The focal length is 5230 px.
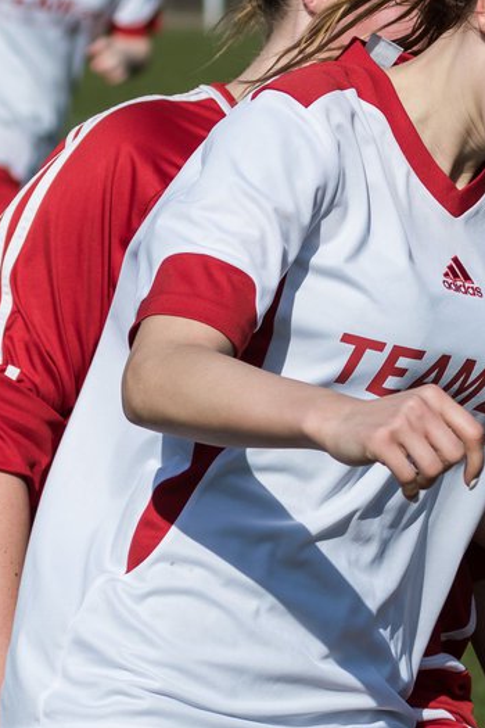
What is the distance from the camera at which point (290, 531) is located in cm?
494

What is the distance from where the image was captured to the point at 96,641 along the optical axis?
195 inches

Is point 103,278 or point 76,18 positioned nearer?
point 103,278

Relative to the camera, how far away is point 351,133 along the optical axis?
492cm

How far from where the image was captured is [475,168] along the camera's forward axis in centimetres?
516

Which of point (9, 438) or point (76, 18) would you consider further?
point (76, 18)

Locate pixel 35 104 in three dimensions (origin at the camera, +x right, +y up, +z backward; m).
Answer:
(-0.61, 0.76, -15.42)

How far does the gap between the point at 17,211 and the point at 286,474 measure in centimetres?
69

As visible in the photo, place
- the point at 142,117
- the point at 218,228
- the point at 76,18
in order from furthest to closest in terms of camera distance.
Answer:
1. the point at 76,18
2. the point at 142,117
3. the point at 218,228

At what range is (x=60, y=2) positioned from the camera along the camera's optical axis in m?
15.6

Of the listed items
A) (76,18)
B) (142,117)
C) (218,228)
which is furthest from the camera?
(76,18)

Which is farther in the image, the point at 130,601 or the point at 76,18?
the point at 76,18

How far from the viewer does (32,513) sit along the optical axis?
17.9 feet

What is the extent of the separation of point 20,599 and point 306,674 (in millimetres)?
346

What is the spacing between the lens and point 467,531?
5.27 meters

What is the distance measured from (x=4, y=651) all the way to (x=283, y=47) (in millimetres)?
913

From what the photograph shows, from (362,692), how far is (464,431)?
42.5 inches

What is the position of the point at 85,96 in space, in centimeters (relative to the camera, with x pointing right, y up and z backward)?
(-103, 176, -3443)

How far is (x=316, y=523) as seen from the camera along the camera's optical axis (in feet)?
16.2

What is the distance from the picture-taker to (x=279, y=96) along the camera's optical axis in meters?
4.91

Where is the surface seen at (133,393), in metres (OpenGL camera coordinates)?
(-0.09, -0.03, -4.50)

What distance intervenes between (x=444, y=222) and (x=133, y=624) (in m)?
0.50

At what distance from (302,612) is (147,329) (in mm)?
519
